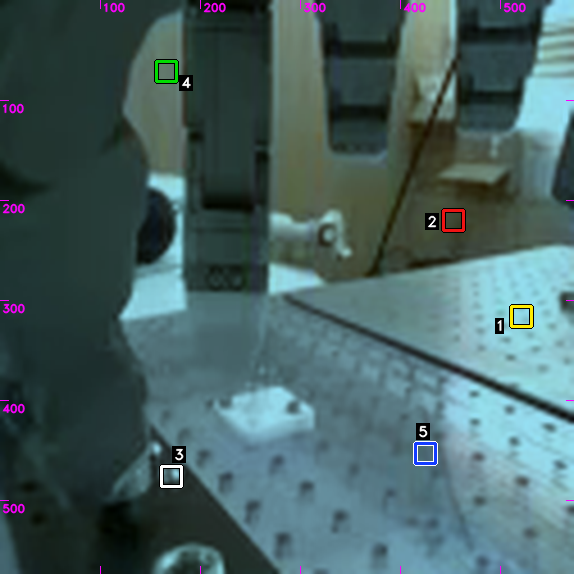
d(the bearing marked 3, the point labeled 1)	0.3 meters
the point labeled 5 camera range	0.3 meters
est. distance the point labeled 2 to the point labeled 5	3.2 meters
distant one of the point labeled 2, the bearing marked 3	the point labeled 2
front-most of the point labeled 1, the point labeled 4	the point labeled 1
